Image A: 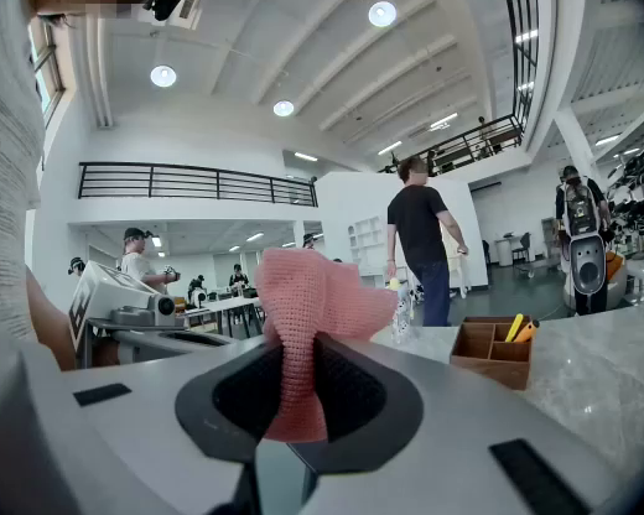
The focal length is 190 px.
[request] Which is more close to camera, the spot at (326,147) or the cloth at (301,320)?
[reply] the cloth at (301,320)
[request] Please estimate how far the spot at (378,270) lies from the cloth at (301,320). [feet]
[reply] 14.9 ft
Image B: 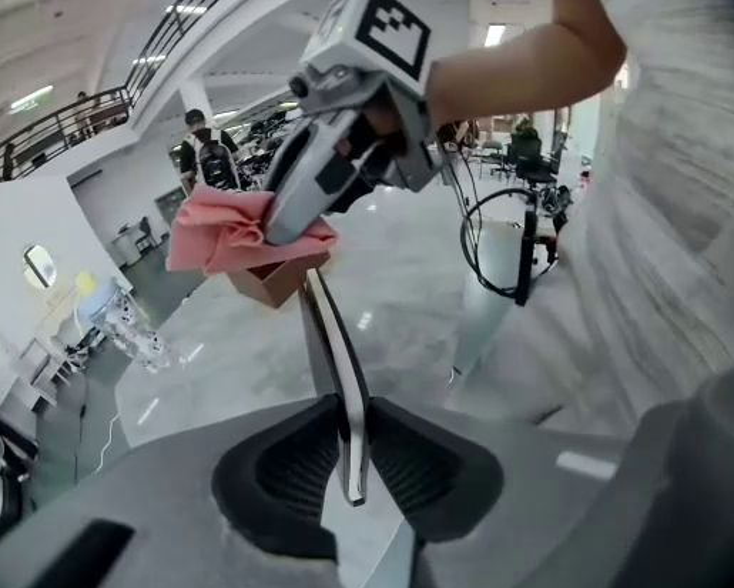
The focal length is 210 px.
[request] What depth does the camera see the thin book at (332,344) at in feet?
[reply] 0.4 ft
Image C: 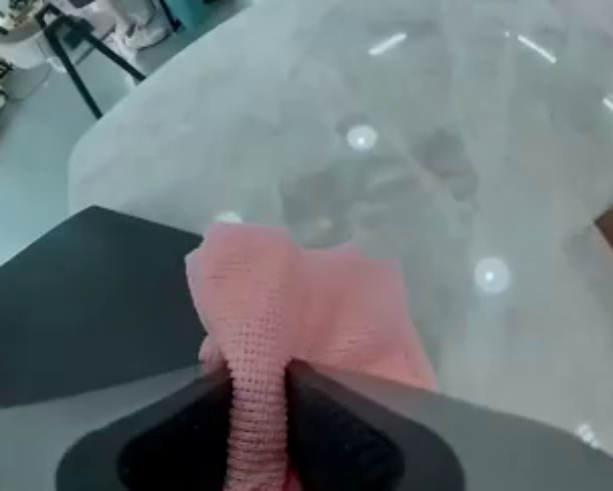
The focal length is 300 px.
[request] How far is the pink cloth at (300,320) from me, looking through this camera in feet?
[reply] 0.4 ft
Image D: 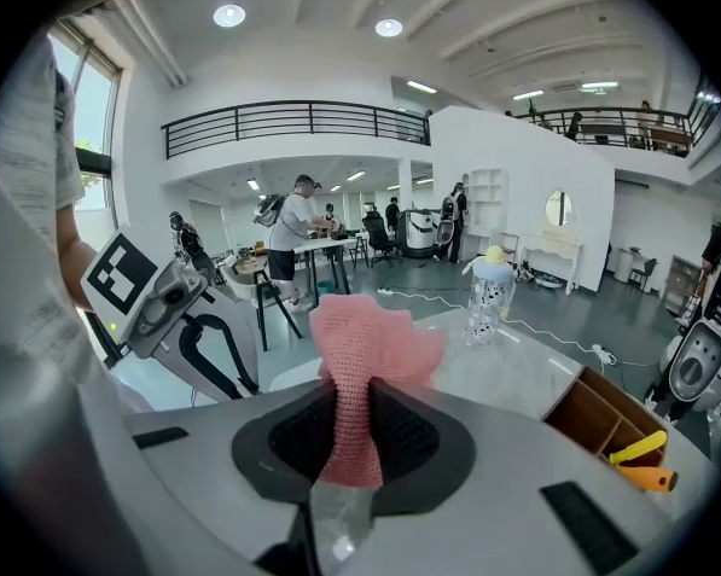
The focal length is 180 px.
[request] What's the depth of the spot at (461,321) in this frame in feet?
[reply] 1.7 ft
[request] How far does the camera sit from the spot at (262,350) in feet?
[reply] 4.9 ft
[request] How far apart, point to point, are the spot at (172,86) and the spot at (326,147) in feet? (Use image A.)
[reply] 16.4 ft
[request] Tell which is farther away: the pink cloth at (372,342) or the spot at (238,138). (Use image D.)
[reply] the spot at (238,138)
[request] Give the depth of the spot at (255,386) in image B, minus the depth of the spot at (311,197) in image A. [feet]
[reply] -17.1 ft
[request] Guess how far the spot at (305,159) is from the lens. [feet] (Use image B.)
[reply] 0.4 ft
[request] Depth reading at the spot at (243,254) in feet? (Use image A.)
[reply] 18.8 ft
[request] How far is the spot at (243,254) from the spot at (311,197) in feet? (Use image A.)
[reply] 9.4 ft
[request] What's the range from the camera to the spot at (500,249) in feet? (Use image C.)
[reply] 0.5 ft
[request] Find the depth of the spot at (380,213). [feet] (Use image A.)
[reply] 13.9 ft
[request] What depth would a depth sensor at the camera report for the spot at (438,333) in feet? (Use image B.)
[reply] 1.1 ft
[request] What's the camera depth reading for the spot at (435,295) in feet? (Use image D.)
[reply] 7.6 ft
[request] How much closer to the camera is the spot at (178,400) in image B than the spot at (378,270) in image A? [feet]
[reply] 13.6 ft
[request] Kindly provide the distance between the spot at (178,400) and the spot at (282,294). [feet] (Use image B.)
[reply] 0.9 ft
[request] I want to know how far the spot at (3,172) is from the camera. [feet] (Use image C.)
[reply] 4.9 ft
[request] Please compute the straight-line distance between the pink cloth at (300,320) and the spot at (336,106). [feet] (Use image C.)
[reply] 0.6 ft
